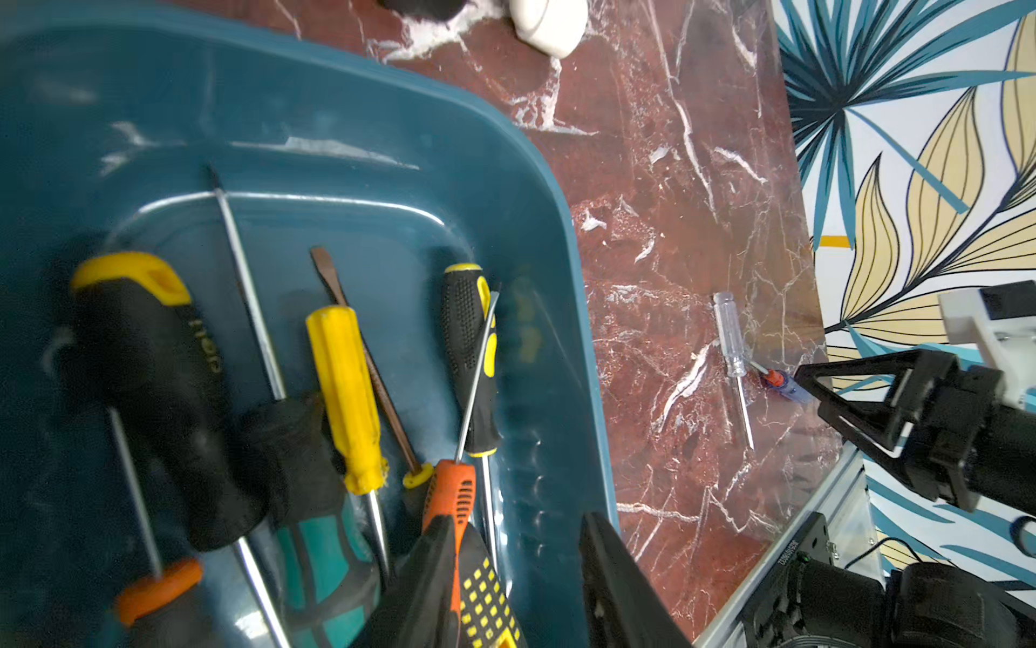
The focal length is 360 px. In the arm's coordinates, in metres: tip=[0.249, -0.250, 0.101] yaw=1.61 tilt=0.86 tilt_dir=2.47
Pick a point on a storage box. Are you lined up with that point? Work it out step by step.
Storage box: at (392, 112)
Where the gripper would land if lowered vertically: (432, 482)
Error right in the picture ≈ -0.028 m
Error up in the picture ≈ 0.119 m
Picture right, in the arm's axes = (cos(yaw), sin(yaw)) = (cos(1.61), sin(1.61)) = (-0.039, 0.999)
Picture up, in the arm's axes = (-sin(yaw), cos(yaw)) = (-0.999, -0.039)
Move = error right × picture right + error up × picture up = -0.028 × (-0.039, 0.999) + 0.119 × (-0.999, -0.039) = (-0.118, -0.033) m
Goal = tip + move = (0.249, -0.250) + (-0.118, -0.033) = (0.131, -0.283) m
Distance to move = √((-0.118)² + (-0.033)²) = 0.123 m
Lined up (within 0.02 m)? 0.123 ≥ 0.02, so no
